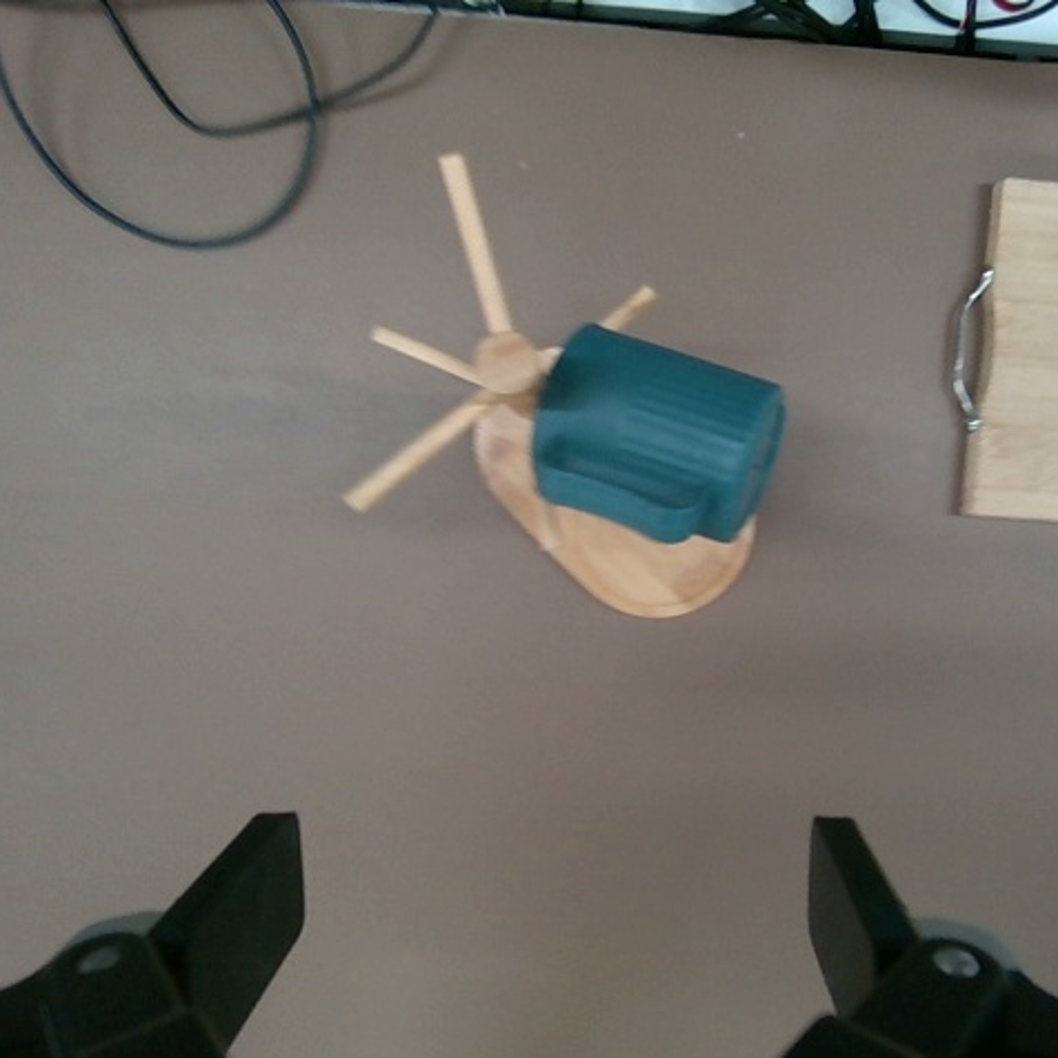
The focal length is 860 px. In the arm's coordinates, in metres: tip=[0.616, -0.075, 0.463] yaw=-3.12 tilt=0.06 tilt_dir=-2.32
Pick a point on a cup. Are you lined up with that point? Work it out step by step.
Cup: at (659, 436)
Going straight down, the gripper lands at: (569, 601)
Offset right in the picture ≈ 0.041 m
Offset up in the picture ≈ 0.099 m
Picture right, in the arm's axes = (cos(yaw), sin(yaw)) = (cos(-3.12), sin(-3.12)) = (-1.000, -0.022)
Picture up, in the arm's axes = (-sin(yaw), cos(yaw)) = (0.022, -1.000)
Move = offset right · picture right + offset up · picture up = 0.041 · (-1.000, -0.022) + 0.099 · (0.022, -1.000) = (-0.039, -0.100) m
Target = tip + move = (0.616, -0.075) + (-0.039, -0.100) = (0.577, -0.175) m
Distance to move = √((-0.039)² + (-0.100)²) = 0.107 m
Lined up (within 0.02 m)? 0.107 ≥ 0.02, so no
